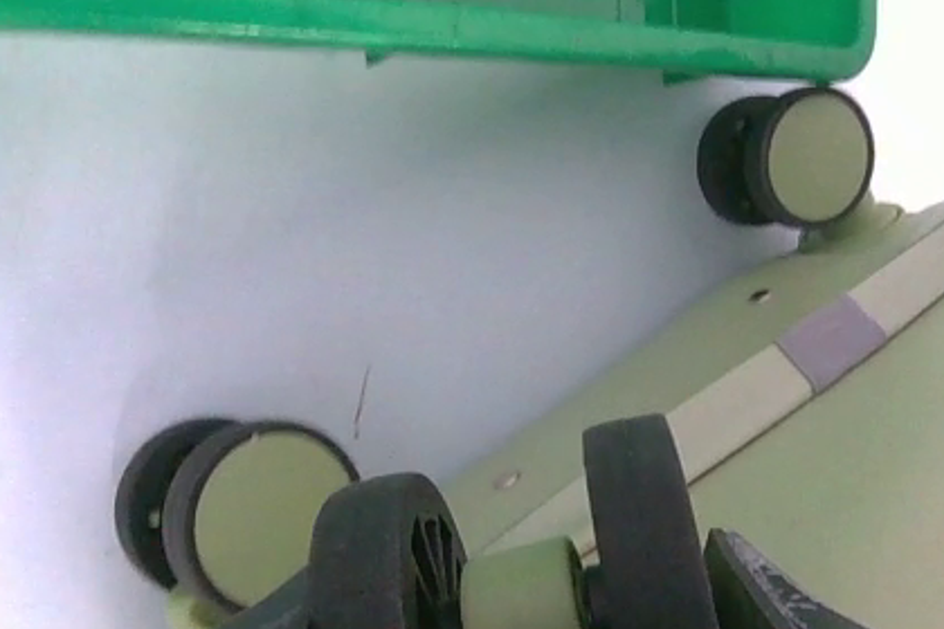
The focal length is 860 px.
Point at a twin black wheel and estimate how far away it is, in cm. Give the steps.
Pixel: (787, 160)
Edge pixels: (697, 158), (873, 158)
Size in the image = 873 − 697 = 176 px
Real size ≈ 6.8 cm
Distance = focal length × real size ÷ size in the image = 860 × 6.8 ÷ 176 = 33.2 cm
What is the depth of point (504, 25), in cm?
21.9
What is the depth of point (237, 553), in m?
0.24
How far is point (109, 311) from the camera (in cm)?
23.9
